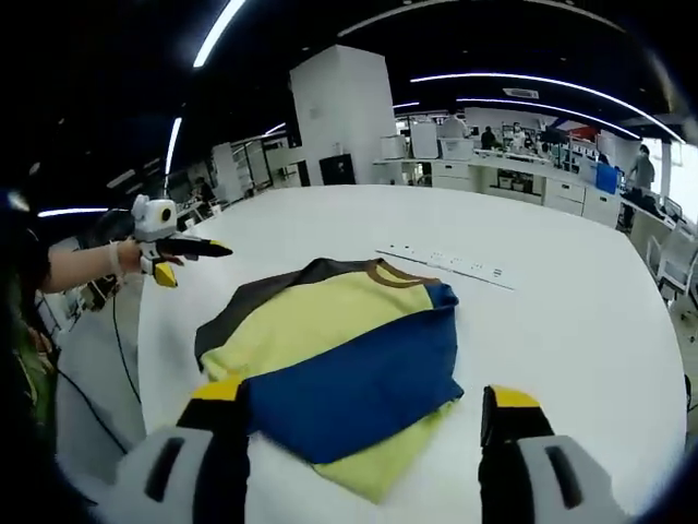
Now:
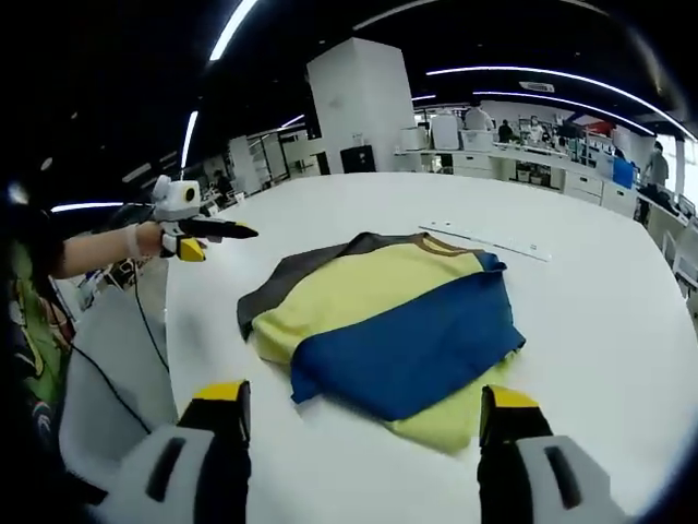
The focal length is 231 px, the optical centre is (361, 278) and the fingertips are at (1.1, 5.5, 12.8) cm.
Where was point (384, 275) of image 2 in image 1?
[331, 309]
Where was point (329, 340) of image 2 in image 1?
[269, 381]
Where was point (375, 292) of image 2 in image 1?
[319, 328]
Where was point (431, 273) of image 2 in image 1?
[379, 308]
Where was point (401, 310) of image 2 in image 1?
[342, 351]
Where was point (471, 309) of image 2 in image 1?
[413, 351]
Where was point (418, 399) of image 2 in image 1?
[343, 445]
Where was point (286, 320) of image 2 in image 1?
[230, 359]
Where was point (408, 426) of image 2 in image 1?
[332, 470]
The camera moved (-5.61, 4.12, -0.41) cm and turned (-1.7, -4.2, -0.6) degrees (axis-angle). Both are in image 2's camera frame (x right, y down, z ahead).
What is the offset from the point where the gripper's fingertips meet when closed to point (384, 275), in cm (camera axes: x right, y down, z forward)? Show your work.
In image 1: (331, 309)
Lens distortion: small
With the camera's turn undone = (331, 309) rotated by (1.7, 4.2, 0.6) degrees = (348, 302)
Shift in x = 348 - 384 = -36 px
Pixels from centre = 348 - 361 = -13 px
Depth = (focal length * move right - pixels from centre * move ahead) / shift = (231 * (-5.61) - (-13) * (-0.41)) / (-36) = (-1295.91 - 5.33) / (-36) = -1301.24 / (-36) = 36.1 cm
Right of the camera = (x - centre x) * depth / focal length = (384 - 361) * 36.1 / 231 = 3.6 cm
Down from the camera = (y - centre y) * depth / focal length = (275 - 278) * 36.1 / 231 = -0.5 cm
Offset = (right, down, depth) - fingertips = (3.6, -0.5, 36.1) - (1.1, 5.5, 12.8) = (2.5, -6.0, 23.3) cm
Would closing now pinch that exact spot? no
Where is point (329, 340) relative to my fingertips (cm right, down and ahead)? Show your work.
In image 1: (269, 381)
Lens distortion: too large to triangulate
Depth ~ 21.4 cm
Right of the camera ~ -3.1 cm
Down from the camera ~ 5.9 cm
Offset = (right, down, depth) - fingertips = (-3.1, 5.9, 21.4) - (1.1, 5.5, 12.8) = (-4.2, 0.4, 8.6) cm
Would closing now pinch that exact spot? no
